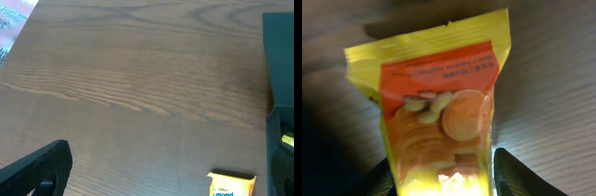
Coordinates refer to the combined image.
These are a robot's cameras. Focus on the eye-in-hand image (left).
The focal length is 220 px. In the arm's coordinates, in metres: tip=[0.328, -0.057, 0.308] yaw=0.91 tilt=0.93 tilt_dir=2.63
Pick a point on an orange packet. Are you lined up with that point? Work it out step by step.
Orange packet: pixel (229, 184)
Going straight down, the gripper lands at: (205, 175)
Error right in the picture ≈ 0.037 m
Error up in the picture ≈ -0.014 m
Picture right, in the arm's axes = (cos(yaw), sin(yaw)) = (cos(0.91), sin(0.91)) = (0.614, 0.790)
Picture up, in the arm's axes = (-sin(yaw), cos(yaw)) = (-0.790, 0.614)
Move = error right × picture right + error up × picture up = 0.037 × (0.614, 0.790) + (-0.014) × (-0.790, 0.614) = (0.034, 0.021) m
New position = tip + move = (0.328, -0.057) + (0.034, 0.021) = (0.362, -0.036) m
Length of the move = √(0.034² + 0.021²) = 0.040 m
Lined up (within 0.02 m)? 0.040 ≥ 0.02, so no
